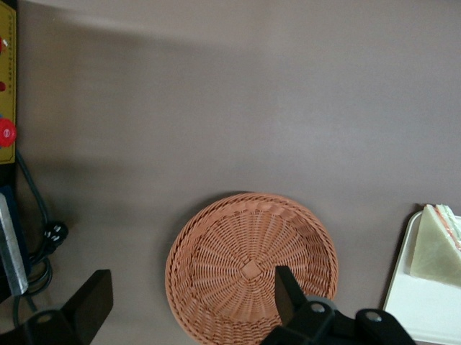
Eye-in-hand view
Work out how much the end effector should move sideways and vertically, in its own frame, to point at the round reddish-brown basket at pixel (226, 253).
0.003 m right and 0.142 m down
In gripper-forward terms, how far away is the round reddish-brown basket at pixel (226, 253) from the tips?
approx. 0.321 m
